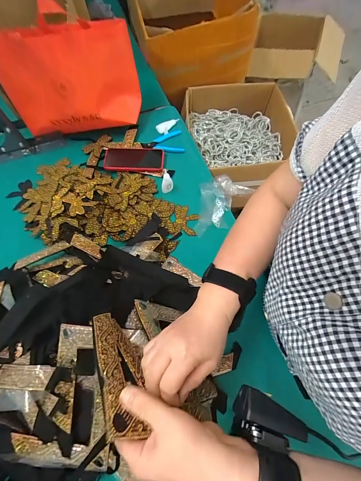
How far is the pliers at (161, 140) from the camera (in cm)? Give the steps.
Edges: (143, 145), (184, 151)
Real size across the line of sight ≈ 12.3 cm
Size in pixels = √((184 - 143)² + (151 - 145)²) = 41 px
Focal length ≈ 230 px
Depth = focal length · real size / size in pixels = 230 · 12.3 / 41 = 69.0 cm
